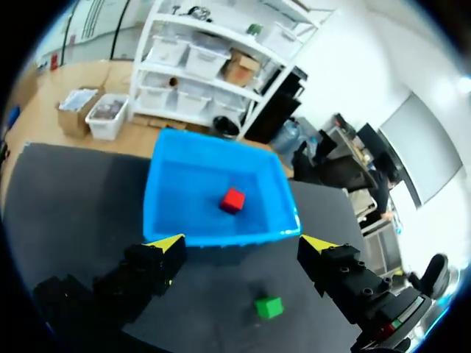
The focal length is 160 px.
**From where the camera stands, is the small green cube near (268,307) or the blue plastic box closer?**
the small green cube

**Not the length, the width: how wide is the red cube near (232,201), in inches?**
approx. 1.3 in

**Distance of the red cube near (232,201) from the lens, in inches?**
approx. 9.7 in

